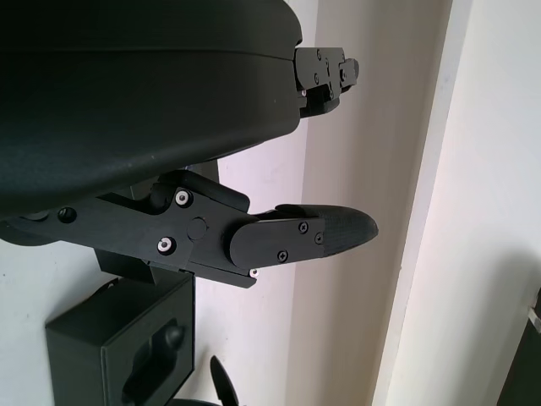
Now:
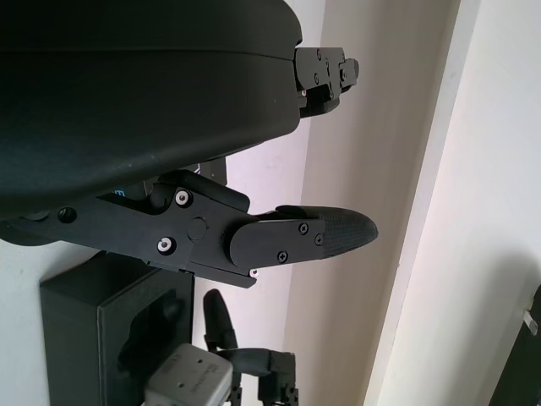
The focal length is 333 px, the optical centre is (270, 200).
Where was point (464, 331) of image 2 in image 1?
[469, 330]
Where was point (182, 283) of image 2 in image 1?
[183, 312]
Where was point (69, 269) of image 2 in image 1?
[73, 307]
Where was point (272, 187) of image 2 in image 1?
[271, 198]
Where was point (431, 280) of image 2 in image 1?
[434, 281]
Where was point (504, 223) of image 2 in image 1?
[505, 222]
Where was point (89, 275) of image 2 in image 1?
[92, 312]
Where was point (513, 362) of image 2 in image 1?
[519, 359]
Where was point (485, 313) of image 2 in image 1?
[490, 311]
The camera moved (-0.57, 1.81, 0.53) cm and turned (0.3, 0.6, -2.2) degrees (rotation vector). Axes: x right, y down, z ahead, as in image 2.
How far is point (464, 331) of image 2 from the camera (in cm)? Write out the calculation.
In image 1: (469, 330)
Lens distortion: small
With the camera's turn undone = (469, 330) rotated by (-0.3, -0.6, 2.2) degrees = (460, 339)
Parallax in y = 339 − 331 = 8 px, too small to triangulate
Depth by eye ≈ 71.9 cm
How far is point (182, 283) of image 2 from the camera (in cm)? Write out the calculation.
In image 1: (183, 312)
Lens distortion: small
With the camera's turn undone = (183, 312) rotated by (-0.3, -0.6, 2.2) degrees = (175, 311)
Parallax in y = 311 − 283 = 28 px
Pixels from centre = 311 − 200 = 111 px
Depth = (focal length × move down − pixels from centre × move ahead) ÷ parallax = (333 × 1.81 − 111 × 0.53) ÷ 28 = (602.73 − 58.83) ÷ 28 = 543.9 ÷ 28 = 19.4 cm
